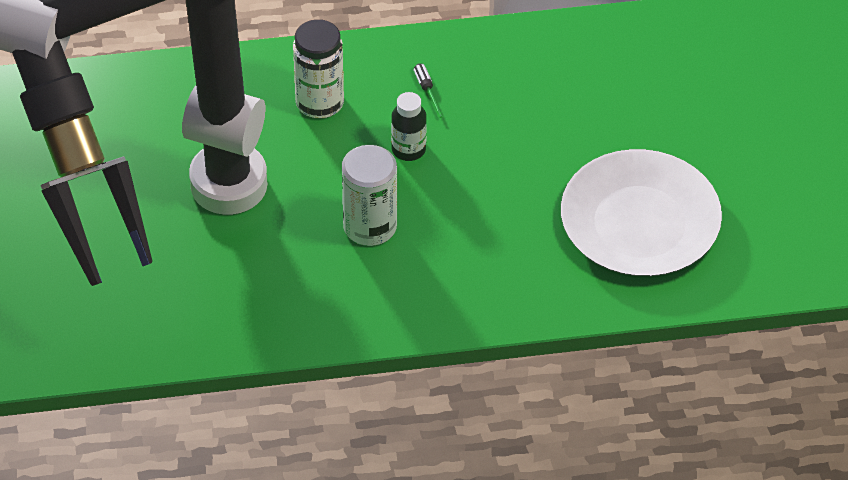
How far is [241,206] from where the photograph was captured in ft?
11.152

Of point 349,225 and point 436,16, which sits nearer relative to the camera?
point 349,225

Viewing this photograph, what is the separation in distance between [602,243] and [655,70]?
0.298 meters

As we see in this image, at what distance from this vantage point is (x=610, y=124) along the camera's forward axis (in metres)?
3.505

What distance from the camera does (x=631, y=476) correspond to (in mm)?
4131

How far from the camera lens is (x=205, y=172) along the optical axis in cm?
340.7

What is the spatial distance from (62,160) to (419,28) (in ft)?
2.186

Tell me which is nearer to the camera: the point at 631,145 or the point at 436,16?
the point at 631,145

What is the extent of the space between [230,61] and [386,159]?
23.3 centimetres

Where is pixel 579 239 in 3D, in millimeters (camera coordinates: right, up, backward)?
(190, 1, -3367)

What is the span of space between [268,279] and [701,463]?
1.041m

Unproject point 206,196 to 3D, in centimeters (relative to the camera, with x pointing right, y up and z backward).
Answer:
(-26.7, 5.3, -338.9)

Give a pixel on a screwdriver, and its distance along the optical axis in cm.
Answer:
(425,82), 352.6 cm

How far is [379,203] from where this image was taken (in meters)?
3.316

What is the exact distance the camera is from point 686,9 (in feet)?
11.900

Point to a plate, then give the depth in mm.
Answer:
(641, 212), 3413 mm

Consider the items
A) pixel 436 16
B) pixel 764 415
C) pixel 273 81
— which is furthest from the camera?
pixel 436 16

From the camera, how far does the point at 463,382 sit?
4.233 metres

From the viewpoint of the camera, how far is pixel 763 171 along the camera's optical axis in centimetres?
345.9
